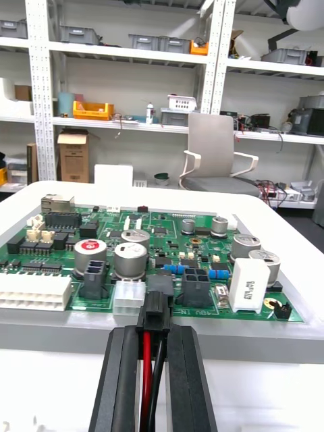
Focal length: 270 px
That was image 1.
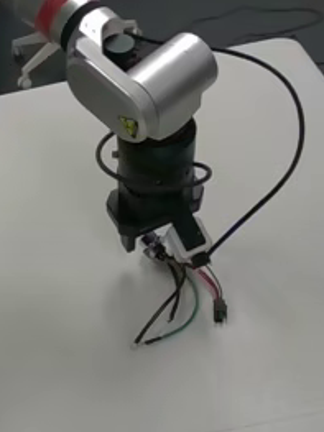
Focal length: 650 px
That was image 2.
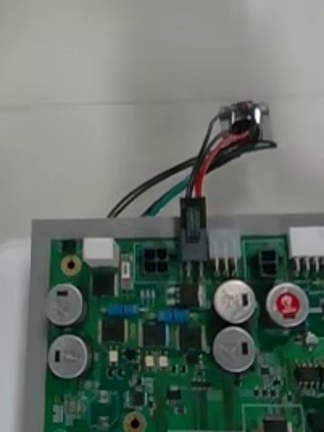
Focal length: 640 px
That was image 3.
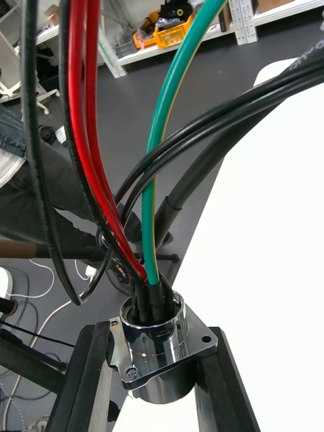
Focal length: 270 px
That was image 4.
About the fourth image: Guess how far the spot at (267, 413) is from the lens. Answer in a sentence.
The camera is separated from the spot at (267, 413) by 0.34 m.
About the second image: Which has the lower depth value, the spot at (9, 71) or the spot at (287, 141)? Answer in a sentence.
The spot at (9, 71) and the spot at (287, 141) differ in depth, and the closer of them is the spot at (287, 141).
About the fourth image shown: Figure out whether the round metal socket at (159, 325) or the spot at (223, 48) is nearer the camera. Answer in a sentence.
From the camera's viewpoint, the closer of the spot at (223, 48) and the round metal socket at (159, 325) is the round metal socket at (159, 325).
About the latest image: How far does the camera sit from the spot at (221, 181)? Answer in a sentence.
Measured from the camera, the spot at (221, 181) is 0.60 m away.
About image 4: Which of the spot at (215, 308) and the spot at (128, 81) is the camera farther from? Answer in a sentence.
Between the spot at (215, 308) and the spot at (128, 81), the object deeper in the scene is the spot at (128, 81).
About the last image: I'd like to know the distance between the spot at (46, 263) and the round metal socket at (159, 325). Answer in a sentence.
Measured point to point, the spot at (46, 263) and the round metal socket at (159, 325) are 1.93 m apart.
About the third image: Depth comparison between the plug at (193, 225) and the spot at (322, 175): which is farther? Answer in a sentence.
Depth comparison of the plug at (193, 225) and the spot at (322, 175): the farther is the spot at (322, 175).
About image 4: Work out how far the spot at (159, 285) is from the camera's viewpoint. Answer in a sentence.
Measured from the camera, the spot at (159, 285) is 0.10 m away.
